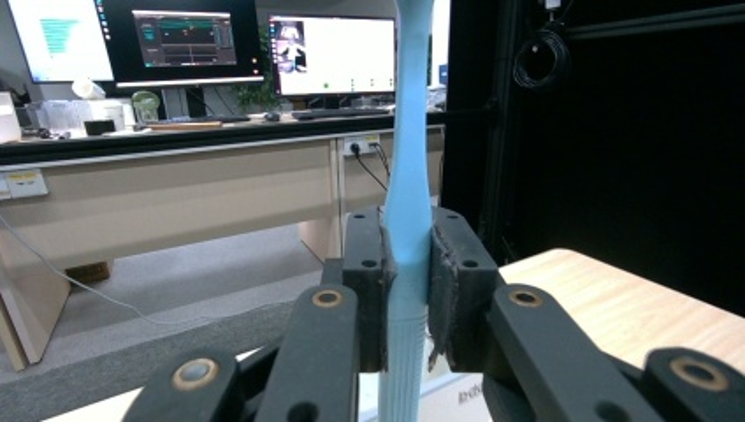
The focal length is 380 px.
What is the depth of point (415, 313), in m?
0.096
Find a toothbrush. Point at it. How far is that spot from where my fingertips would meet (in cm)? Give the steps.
Where the fingertips would meet: pixel (405, 236), depth ~ 11.4 cm
Toothbrush: pixel (410, 176), depth ~ 9.0 cm
Forward = object depth - fingertip depth = 9.0 - 11.4 = -2.4 cm
Right of the fingertips ~ -0.1 cm
Down from the fingertips ~ -1.6 cm
Straight-line distance = sqrt(forward**2 + right**2 + down**2) = sqrt((-2.4)**2 + (-0.1)**2 + (-1.6)**2) = 2.9 cm
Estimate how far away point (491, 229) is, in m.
1.508
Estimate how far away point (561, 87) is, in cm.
120.8
